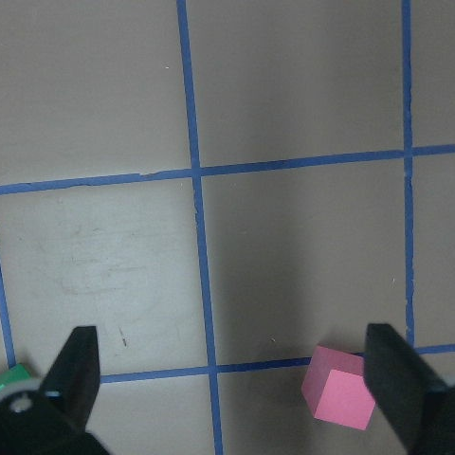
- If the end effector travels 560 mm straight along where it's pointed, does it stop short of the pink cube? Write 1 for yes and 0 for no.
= 0
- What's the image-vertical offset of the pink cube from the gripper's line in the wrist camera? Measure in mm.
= down by 208
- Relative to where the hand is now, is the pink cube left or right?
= right
